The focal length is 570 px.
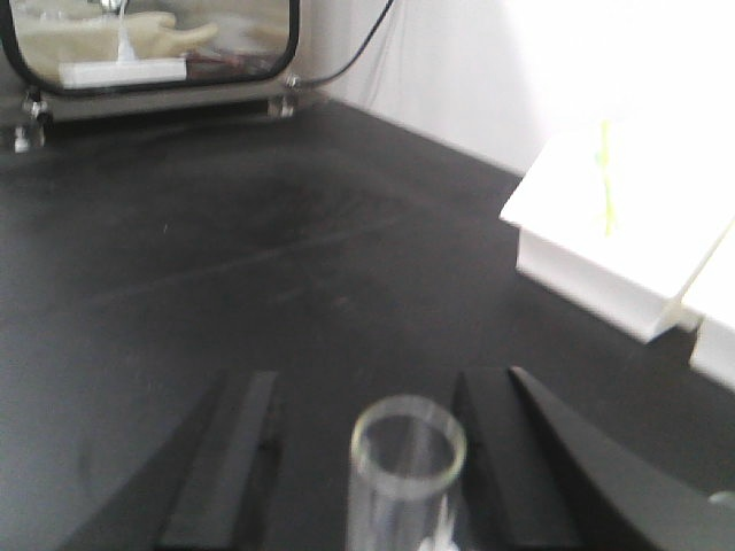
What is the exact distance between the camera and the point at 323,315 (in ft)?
1.568

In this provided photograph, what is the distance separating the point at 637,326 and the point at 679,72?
0.956 feet

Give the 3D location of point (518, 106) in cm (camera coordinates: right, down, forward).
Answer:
(19.8, -19.9, 74.7)

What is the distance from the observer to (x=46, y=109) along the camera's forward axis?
28.36 inches

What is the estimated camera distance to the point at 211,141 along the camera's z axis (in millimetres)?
867

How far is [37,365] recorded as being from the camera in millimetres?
388

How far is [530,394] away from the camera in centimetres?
10.2

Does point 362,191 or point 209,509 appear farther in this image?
point 362,191

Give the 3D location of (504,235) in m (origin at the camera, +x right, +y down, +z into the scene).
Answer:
(0.160, -0.025, 0.661)

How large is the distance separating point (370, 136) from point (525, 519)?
0.899 m

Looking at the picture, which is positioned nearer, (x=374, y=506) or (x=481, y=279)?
(x=374, y=506)

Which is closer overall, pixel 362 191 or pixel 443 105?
pixel 362 191

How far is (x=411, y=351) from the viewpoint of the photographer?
44.4 cm

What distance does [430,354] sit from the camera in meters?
0.443

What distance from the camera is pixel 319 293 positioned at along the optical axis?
0.509 m

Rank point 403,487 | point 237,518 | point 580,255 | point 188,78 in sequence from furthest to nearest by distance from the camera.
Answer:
point 188,78, point 580,255, point 403,487, point 237,518

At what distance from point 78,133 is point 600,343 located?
0.750 m

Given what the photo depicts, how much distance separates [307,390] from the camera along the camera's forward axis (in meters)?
0.392

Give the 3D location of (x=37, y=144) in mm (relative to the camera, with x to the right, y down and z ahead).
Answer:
(-424, -147, 738)

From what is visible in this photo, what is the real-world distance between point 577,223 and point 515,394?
0.436 metres

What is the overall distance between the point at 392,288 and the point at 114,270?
25.0 centimetres

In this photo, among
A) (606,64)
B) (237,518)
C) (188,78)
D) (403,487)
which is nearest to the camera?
(237,518)

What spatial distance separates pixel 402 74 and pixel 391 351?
23.47 inches
